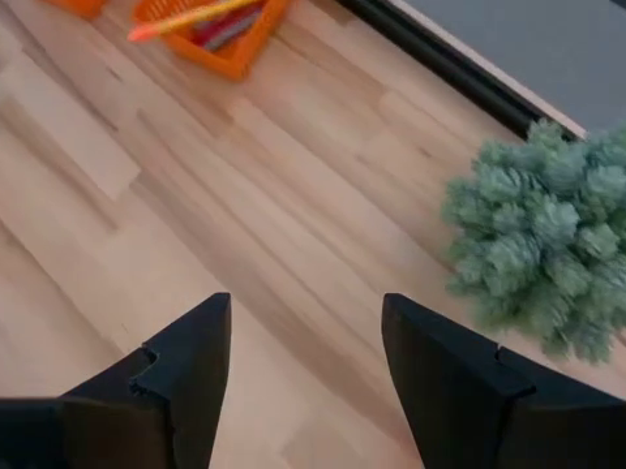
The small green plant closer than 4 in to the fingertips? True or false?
false
